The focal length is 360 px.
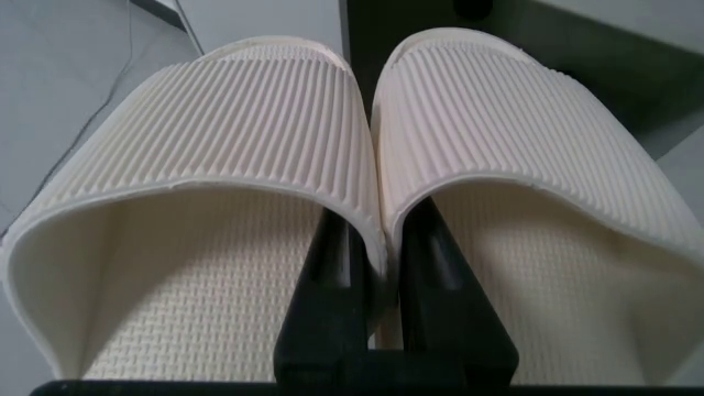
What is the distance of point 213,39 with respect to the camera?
0.70 metres
